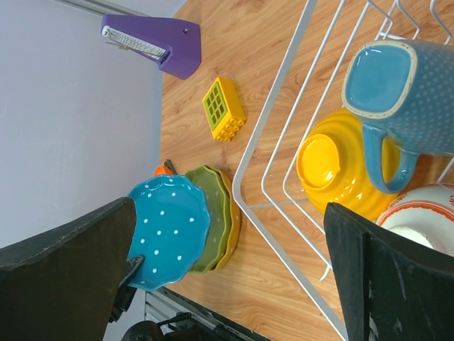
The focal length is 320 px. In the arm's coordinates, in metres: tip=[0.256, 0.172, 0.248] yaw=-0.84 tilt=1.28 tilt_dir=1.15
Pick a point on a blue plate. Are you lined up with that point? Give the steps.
Blue plate: at (170, 204)
Spot straight below the gripper: (407, 213)
Gap right in the picture ~ -0.395 m
Gap up in the picture ~ 0.031 m
Picture right, in the arm's axes = (cos(yaw), sin(yaw)) = (cos(-0.84), sin(-0.84)) = (0.667, -0.745)
Picture up, in the arm's axes = (-sin(yaw), cos(yaw)) = (0.745, 0.667)
Move = gap right * picture right + gap up * picture up = -0.395 * (0.667, -0.745) + 0.031 * (0.745, 0.667) = (-0.240, 0.315) m
Target = tip + move = (0.256, 0.172) + (-0.240, 0.315) = (0.016, 0.487) m
Distance to move = sqrt((-0.240)**2 + 0.315**2) = 0.396 m
Lined up (within 0.02 m)? 0.396 >= 0.02, so no
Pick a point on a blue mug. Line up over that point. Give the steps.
Blue mug: at (423, 94)
Spot straight below the gripper: (407, 213)
Gap right in the picture ~ 0.042 m
Gap up in the picture ~ 0.068 m
Picture right, in the arm's axes = (cos(yaw), sin(yaw)) = (cos(-0.84), sin(-0.84)) = (0.667, -0.745)
Picture up, in the arm's axes = (-sin(yaw), cos(yaw)) = (0.745, 0.667)
Move = gap right * picture right + gap up * picture up = 0.042 * (0.667, -0.745) + 0.068 * (0.745, 0.667) = (0.079, 0.014) m
Target = tip + move = (0.256, 0.172) + (0.079, 0.014) = (0.335, 0.186) m
Distance to move = sqrt(0.079**2 + 0.014**2) = 0.080 m
Lined up already (within 0.02 m)? 0.080 >= 0.02, so no
